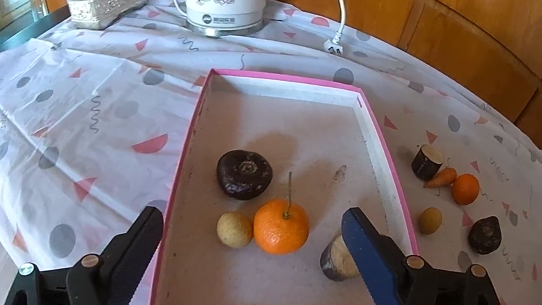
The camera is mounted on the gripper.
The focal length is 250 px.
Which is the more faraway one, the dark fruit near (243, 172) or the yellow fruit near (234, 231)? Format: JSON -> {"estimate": "dark fruit"}
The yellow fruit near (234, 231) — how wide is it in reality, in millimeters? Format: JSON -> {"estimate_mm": 25}
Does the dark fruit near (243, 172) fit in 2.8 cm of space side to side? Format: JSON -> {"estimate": false}
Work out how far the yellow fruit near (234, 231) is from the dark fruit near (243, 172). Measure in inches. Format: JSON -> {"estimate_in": 2.0}
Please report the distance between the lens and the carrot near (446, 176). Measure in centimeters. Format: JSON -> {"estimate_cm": 23.5}
